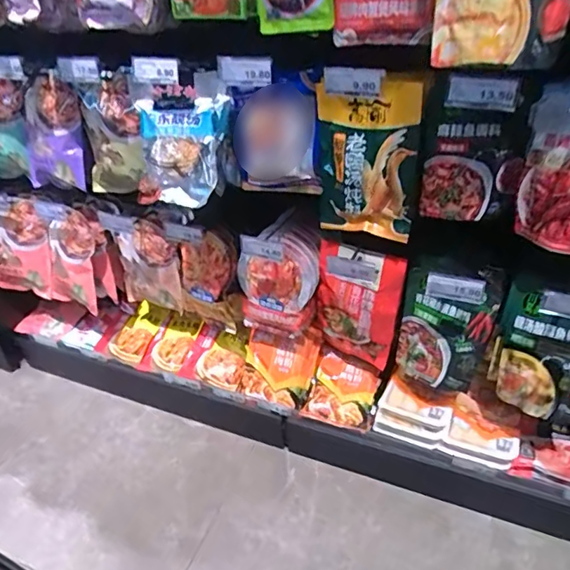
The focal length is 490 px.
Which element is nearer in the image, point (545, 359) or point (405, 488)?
point (545, 359)

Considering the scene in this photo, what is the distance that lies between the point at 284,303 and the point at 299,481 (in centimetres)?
45.4

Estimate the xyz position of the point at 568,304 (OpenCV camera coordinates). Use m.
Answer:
(0.471, 0.032, 0.813)

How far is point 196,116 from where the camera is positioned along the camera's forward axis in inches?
36.09

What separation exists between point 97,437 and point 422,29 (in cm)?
125.8

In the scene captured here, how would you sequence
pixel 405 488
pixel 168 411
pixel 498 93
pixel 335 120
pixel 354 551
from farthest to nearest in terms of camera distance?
1. pixel 168 411
2. pixel 405 488
3. pixel 354 551
4. pixel 335 120
5. pixel 498 93

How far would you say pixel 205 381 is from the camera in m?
1.317

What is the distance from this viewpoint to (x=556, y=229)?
0.814 m

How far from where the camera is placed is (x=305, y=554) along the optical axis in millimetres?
1082

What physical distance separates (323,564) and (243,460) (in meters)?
0.321

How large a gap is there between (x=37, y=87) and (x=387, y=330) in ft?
3.138

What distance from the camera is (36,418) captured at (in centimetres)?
144.9

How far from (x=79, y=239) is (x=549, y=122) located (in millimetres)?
1047

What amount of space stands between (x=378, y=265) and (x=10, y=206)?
0.981 m

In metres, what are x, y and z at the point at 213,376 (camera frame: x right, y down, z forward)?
(-0.194, 0.246, 1.319)

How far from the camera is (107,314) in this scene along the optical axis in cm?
147.4

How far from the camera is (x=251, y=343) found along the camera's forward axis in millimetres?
1304

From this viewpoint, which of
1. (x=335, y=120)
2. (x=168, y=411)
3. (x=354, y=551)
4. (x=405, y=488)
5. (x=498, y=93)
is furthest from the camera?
(x=168, y=411)

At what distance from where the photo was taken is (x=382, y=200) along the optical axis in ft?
3.020

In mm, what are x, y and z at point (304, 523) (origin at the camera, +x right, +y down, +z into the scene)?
(45, 552, 1136)

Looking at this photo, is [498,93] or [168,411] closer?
[498,93]

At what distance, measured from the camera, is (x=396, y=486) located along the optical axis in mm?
1201

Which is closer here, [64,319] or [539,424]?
[539,424]
